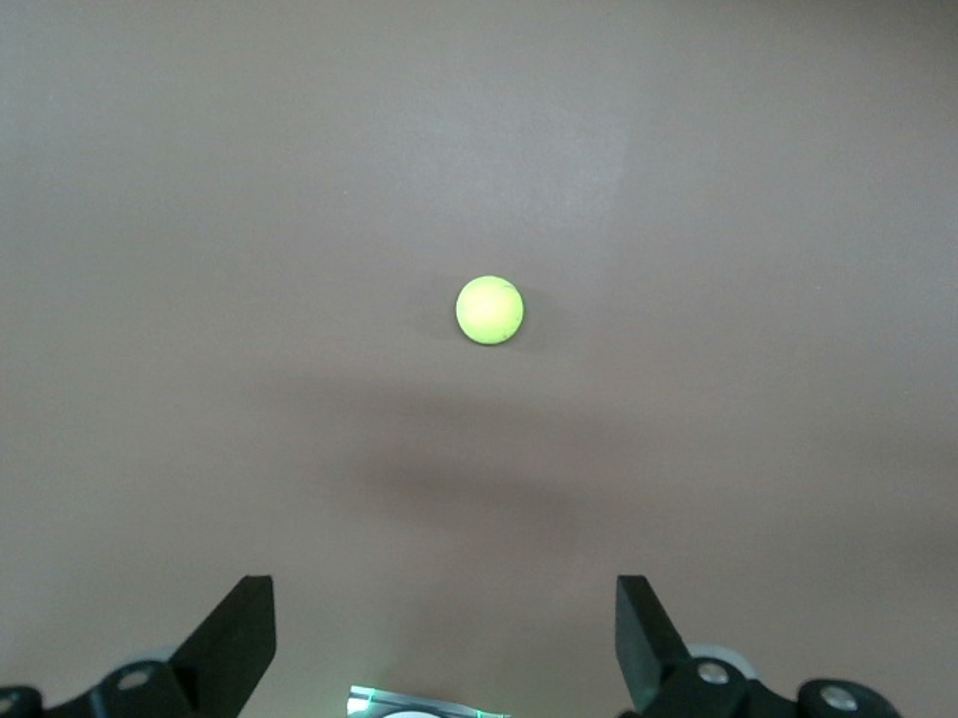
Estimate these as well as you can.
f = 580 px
I'd like to know the width of the tennis ball. Measure in cm.
6.4
The tennis ball — depth, in cm?
54.9
